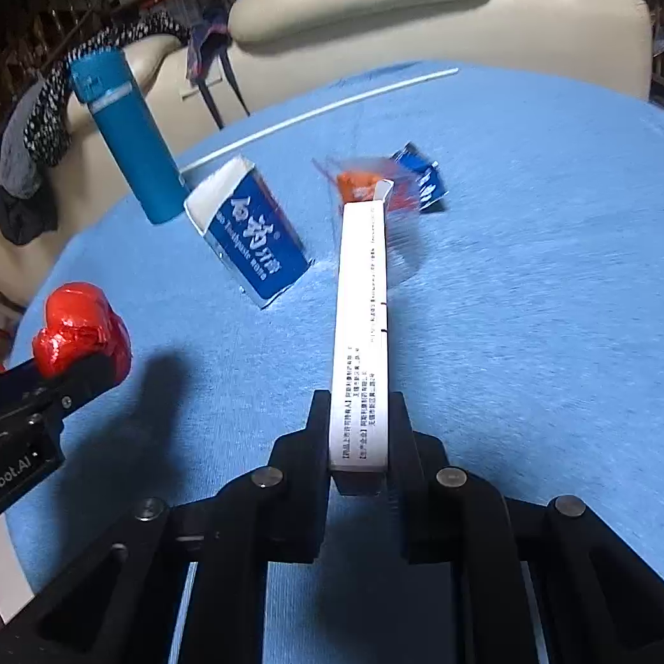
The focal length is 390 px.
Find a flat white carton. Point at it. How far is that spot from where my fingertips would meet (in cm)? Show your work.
Where the fingertips would meet: pixel (355, 405), depth: about 12.9 cm
Flat white carton: pixel (363, 320), depth: about 11.6 cm
Forward = object depth - fingertip depth = 11.6 - 12.9 = -1.3 cm
Right of the fingertips: about 0.2 cm
Down from the fingertips: about -3.0 cm
Distance = sqrt(forward^2 + right^2 + down^2) = sqrt((-1.3)^2 + 0.2^2 + (-3.0)^2) = 3.3 cm
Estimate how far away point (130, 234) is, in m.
0.44
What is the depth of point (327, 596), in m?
0.13
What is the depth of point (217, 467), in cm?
19.3
